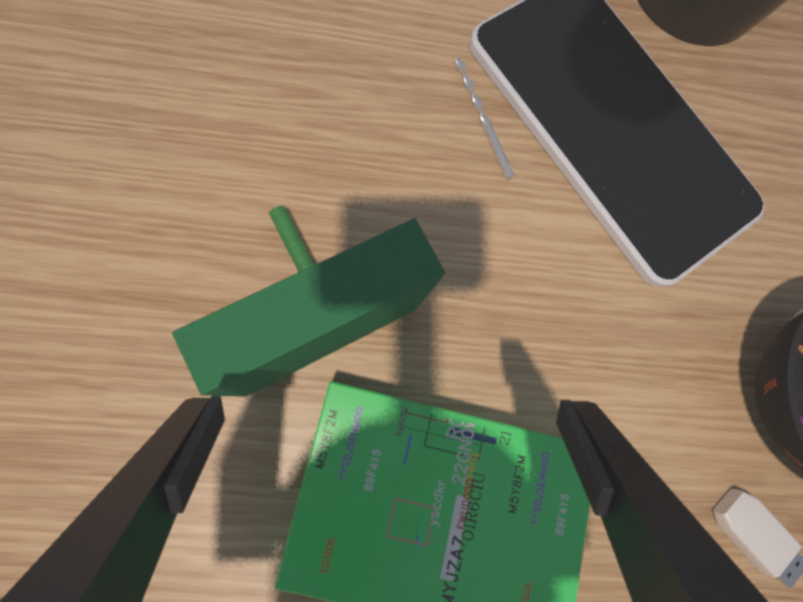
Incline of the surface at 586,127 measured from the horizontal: 0 degrees
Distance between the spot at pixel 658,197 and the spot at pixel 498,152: 7.9 cm
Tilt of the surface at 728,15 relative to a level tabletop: 85 degrees
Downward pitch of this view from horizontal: 77 degrees
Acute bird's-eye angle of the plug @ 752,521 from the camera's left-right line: 48 degrees
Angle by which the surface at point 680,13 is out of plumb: 5 degrees
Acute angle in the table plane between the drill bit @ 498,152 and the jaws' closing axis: 68 degrees
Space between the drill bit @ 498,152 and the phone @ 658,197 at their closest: 0.7 cm
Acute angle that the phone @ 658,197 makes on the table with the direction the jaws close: 55 degrees
